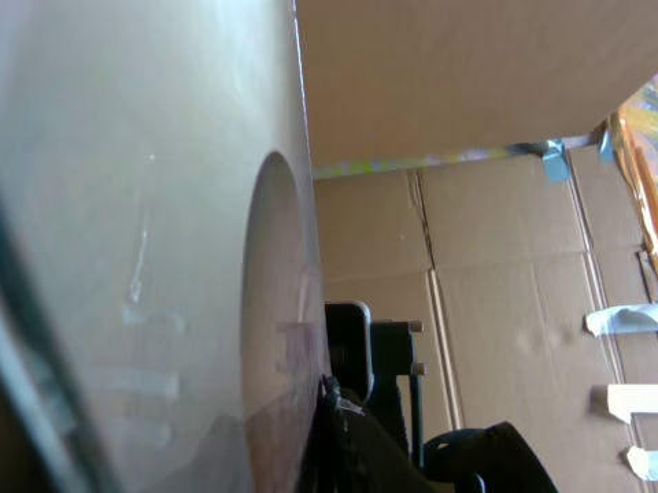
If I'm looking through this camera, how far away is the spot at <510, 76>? Its depth is about 68.2 cm.
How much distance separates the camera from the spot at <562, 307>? That's 94.9 cm.
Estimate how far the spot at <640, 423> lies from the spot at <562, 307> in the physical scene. About 26.0 cm, straight-line.
